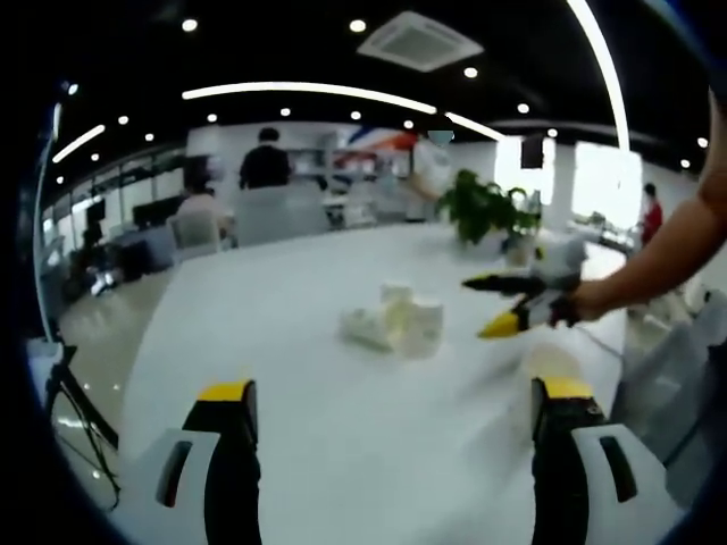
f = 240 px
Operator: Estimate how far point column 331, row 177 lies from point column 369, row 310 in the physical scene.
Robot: 5.09 m
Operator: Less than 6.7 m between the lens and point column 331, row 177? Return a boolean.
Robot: true
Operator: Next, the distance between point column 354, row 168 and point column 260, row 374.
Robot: 5.43 m
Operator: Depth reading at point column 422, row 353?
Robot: 0.36 m
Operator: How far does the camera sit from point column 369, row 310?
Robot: 0.37 m
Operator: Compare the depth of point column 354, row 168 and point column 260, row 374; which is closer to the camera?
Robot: point column 260, row 374
